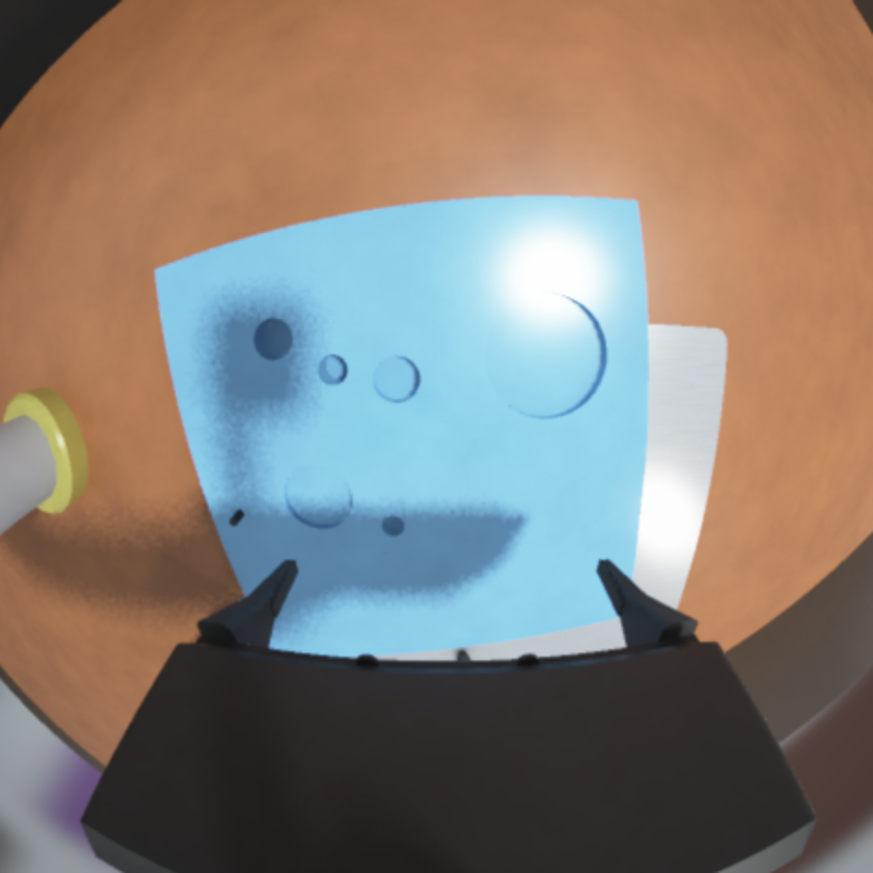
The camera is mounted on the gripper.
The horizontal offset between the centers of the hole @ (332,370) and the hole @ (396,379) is 1 in.
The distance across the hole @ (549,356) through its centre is 2 in.
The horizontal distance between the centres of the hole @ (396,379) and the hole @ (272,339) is 2 in.
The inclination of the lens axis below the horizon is 72°.
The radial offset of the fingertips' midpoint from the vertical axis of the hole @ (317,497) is 2 in.
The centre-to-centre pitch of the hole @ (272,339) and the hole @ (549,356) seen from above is 4 in.
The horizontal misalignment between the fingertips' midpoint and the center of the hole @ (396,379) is 2 in.
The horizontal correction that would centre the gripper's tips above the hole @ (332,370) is 3 in.
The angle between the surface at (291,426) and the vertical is 90°.
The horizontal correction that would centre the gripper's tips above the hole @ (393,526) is 1 in.
